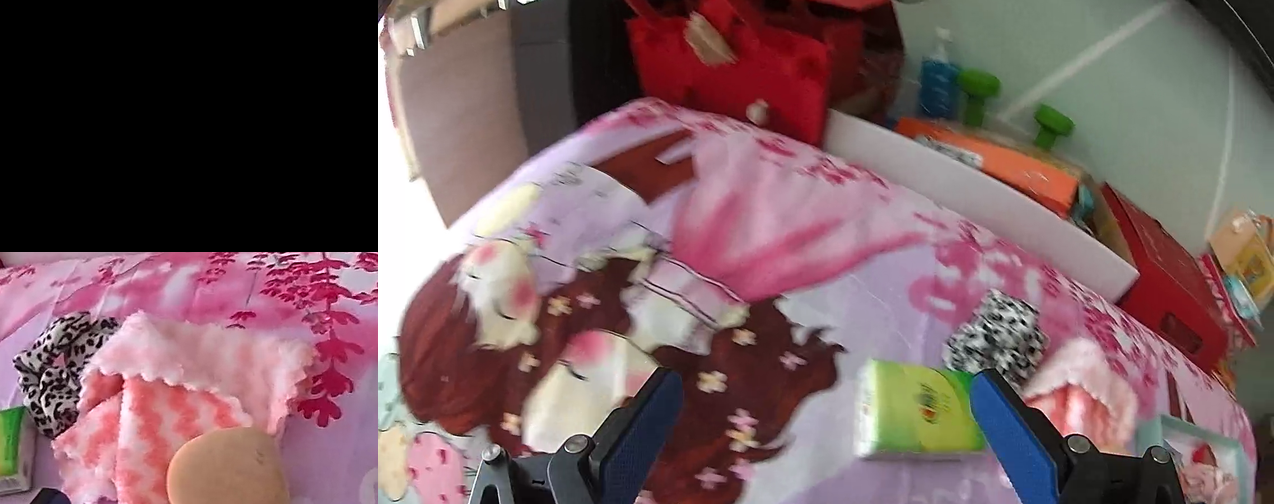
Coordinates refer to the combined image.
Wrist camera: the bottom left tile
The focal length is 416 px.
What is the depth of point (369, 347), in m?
0.24
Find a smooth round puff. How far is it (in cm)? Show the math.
Location: (228, 486)
Edges: (169, 500), (284, 477)
Size in pixels = √((284 − 169)² + (500 − 477)²) = 117 px
True size ≈ 4.8 cm
Distance = focal length × true size ÷ size in pixels = 416 × 4.8 ÷ 117 = 17.1 cm
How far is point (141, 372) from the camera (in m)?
0.18
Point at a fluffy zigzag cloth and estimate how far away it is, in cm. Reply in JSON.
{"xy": [180, 395], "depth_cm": 19.6}
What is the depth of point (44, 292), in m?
0.33
